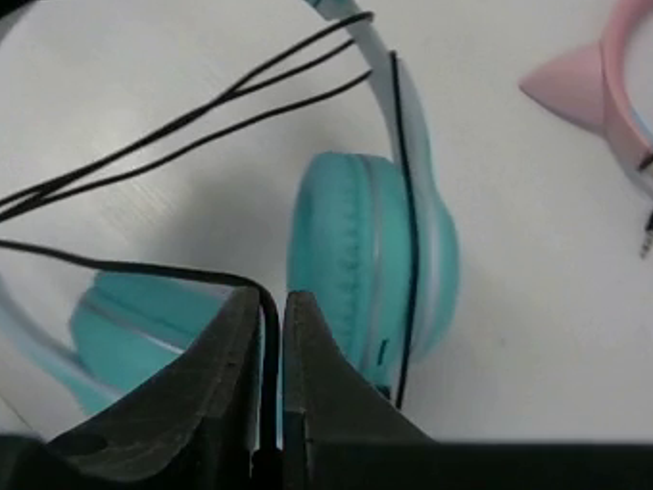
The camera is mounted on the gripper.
| point-to-point distance the point at (584, 87)–the point at (47, 398) (m) | 0.329 |
| the point at (544, 331) distance from viewpoint (m) | 0.395 |
| estimated depth of the point at (47, 398) (m) | 0.386 |
| the point at (544, 331) / the point at (625, 400) distance (m) | 0.051 |
